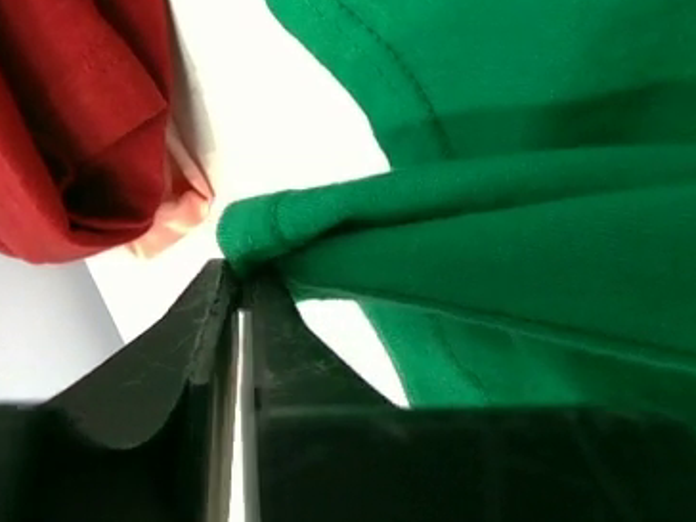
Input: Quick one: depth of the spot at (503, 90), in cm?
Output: Approximately 12.8 cm.
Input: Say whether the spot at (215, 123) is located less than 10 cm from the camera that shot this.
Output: No.
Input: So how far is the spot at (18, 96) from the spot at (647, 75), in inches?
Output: Approximately 7.5 in.
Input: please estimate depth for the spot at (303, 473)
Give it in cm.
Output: Approximately 3.3 cm.
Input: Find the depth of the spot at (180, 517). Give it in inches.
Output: Approximately 2.9 in.
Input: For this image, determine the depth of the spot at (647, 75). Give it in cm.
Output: Approximately 10.9 cm.
